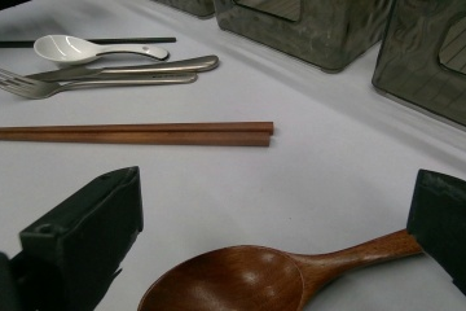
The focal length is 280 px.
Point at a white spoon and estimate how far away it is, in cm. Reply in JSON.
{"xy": [67, 49], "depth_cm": 27.5}
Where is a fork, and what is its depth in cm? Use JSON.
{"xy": [33, 88], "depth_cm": 25.6}
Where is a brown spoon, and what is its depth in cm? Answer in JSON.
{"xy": [238, 277], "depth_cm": 11.7}
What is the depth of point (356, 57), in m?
0.22
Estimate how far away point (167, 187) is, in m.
0.17
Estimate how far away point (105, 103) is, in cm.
23.0
